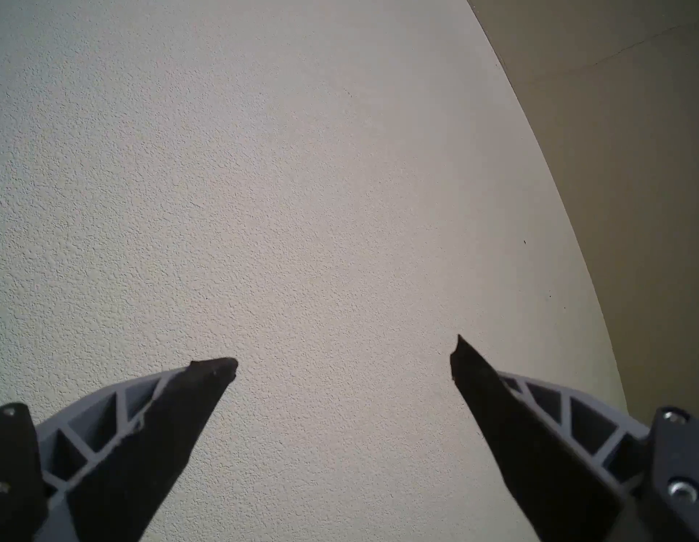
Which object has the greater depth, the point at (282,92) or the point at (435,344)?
The point at (435,344).
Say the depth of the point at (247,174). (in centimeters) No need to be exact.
Approx. 41 centimeters.
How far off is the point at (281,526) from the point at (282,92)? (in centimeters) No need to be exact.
Approx. 54 centimeters.
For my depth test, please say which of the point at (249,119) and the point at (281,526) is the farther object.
The point at (249,119).
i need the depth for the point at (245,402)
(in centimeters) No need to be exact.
Approx. 34 centimeters.
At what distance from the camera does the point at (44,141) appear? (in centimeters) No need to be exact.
Approx. 26 centimeters.
